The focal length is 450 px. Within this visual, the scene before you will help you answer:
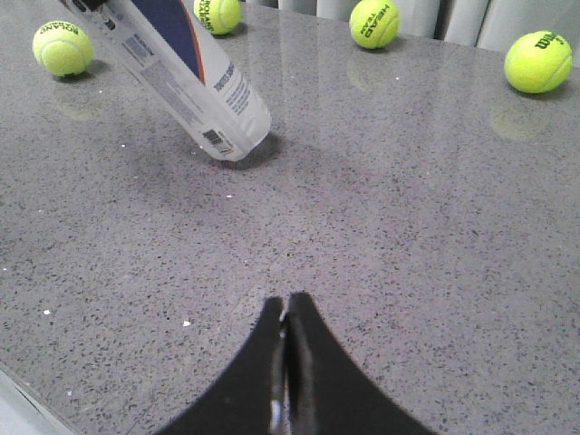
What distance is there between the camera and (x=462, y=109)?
0.502 m

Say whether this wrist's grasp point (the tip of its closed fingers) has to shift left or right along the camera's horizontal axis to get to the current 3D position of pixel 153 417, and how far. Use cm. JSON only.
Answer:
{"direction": "left", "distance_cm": 8.1}

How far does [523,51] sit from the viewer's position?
491 millimetres

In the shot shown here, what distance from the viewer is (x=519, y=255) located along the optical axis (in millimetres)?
345

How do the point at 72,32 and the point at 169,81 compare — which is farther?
the point at 72,32

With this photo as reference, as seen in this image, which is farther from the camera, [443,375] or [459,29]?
[459,29]

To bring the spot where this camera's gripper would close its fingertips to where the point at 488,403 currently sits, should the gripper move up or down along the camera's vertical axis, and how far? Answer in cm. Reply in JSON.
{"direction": "down", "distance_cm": 8.3}

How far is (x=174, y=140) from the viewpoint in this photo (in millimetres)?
472

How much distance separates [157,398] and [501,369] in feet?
0.696

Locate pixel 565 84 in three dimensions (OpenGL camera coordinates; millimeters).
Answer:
(331, 146, -536)

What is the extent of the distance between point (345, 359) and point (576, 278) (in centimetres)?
31.8

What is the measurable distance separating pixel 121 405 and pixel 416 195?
28.2cm

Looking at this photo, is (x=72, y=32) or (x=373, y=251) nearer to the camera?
(x=373, y=251)

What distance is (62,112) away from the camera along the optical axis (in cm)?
52.0

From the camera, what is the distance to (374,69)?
1.899 feet

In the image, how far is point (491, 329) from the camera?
29.9 cm

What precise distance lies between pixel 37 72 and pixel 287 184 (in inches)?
16.08

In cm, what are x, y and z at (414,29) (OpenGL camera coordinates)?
(18.4, 25.6, -64.8)

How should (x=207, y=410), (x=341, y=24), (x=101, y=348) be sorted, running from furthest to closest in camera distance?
1. (x=341, y=24)
2. (x=101, y=348)
3. (x=207, y=410)

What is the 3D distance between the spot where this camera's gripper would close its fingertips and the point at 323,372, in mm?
39

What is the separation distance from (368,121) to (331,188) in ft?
0.399

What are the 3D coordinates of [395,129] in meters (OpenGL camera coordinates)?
(0.116, 0.083, -0.478)

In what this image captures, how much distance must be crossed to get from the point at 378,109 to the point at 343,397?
47.0 centimetres

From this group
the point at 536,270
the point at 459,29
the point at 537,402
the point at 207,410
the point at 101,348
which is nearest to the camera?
the point at 207,410

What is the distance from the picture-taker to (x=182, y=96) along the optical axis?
14.47 inches

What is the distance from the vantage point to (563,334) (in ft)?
0.968

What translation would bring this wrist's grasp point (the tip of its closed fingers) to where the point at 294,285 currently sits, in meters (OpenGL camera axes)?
(0.003, -0.026, -0.214)
